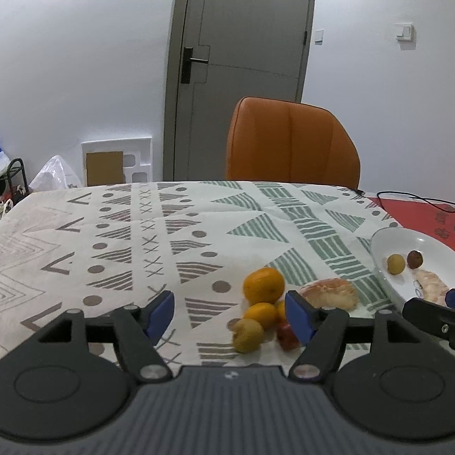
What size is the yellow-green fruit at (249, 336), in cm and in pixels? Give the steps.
Real span ≈ 2.6 cm
Edge pixels: (232, 335), (265, 337)
Apparent span = √((265 − 232)² + (337 − 335)²) = 33 px
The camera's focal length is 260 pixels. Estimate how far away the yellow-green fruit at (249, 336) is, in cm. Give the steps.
Distance from the camera = focal length × real span / apparent span = 260 × 2.6 / 33 = 20.5 cm
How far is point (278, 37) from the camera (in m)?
1.285
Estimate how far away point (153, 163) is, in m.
1.558
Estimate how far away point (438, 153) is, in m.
0.687
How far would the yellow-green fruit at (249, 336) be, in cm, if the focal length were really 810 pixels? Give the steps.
Distance from the camera = focal length × real span / apparent span = 810 × 2.6 / 33 = 63.8 cm
